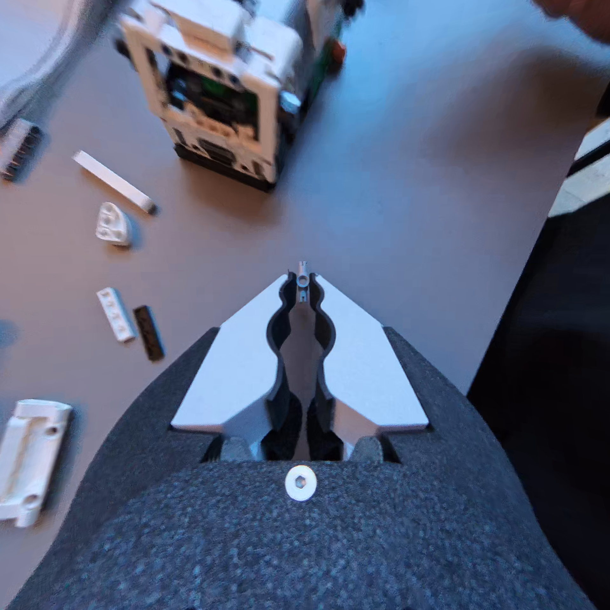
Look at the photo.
Given the spot at pixel [54, 95] and the spot at pixel [101, 604], return the one farther from the camera.
spot at pixel [54, 95]
What depth does the camera see the spot at pixel [25, 494] at? In millimeters, please.
129
What's the spatial distance between the spot at pixel [523, 186] and the spot at pixel [25, 494]? In millimeters, please.
355
Along the viewing direction, how far away is the spot at pixel [136, 35]? In millimeters, please.
112
Identify whichever of the spot at pixel [389, 43] and the spot at pixel [373, 314] lies farther from the camera.
spot at pixel [389, 43]
